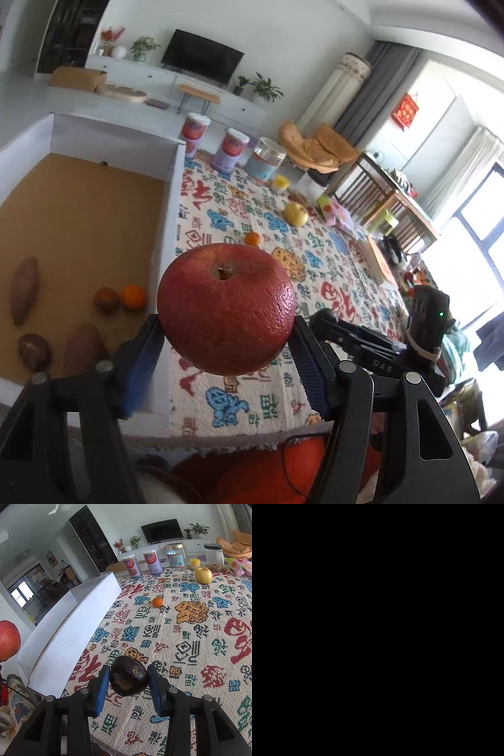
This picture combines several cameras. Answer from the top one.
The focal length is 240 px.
What's the minimum gripper opening that fits around the red apple at (227, 312)?
=> 5.6 centimeters
